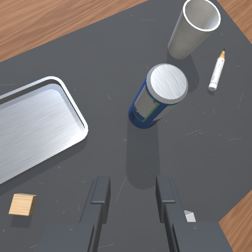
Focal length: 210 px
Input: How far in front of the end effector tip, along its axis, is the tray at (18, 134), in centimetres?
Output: Roughly 19.6 cm.
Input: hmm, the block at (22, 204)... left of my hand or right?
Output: I'm going with left.
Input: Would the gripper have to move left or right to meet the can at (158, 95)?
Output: Should be right.
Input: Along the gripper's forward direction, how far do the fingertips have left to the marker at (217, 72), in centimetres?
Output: Something like 31.5 cm.
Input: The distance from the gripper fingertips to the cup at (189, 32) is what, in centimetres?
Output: 29.7 cm, roughly.
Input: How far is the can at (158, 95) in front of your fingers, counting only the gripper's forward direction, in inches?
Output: Around 5.2 in forward.
